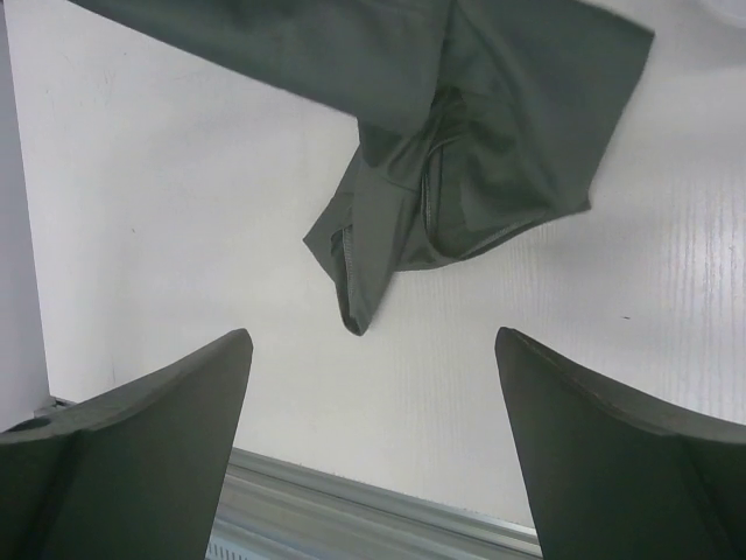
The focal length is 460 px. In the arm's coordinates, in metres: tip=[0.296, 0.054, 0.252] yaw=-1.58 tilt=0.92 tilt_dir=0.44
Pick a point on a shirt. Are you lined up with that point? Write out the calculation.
Shirt: at (467, 174)
Going straight down, the gripper lands at: (525, 286)
Offset right in the picture ~ -0.039 m
Offset up in the picture ~ 0.086 m
Picture right, in the arm's axes = (cos(yaw), sin(yaw)) = (cos(-1.58), sin(-1.58)) = (-0.009, -1.000)
Picture up, in the arm's axes = (-sin(yaw), cos(yaw)) = (1.000, -0.009)
Move = offset right * picture right + offset up * picture up = -0.039 * (-0.009, -1.000) + 0.086 * (1.000, -0.009) = (0.086, 0.038) m
Goal = tip + move = (0.296, 0.054) + (0.086, 0.038) = (0.382, 0.092) m
Length of the move = sqrt(0.086**2 + 0.038**2) = 0.094 m
Lined up (within 0.02 m)? 0.094 >= 0.02, so no
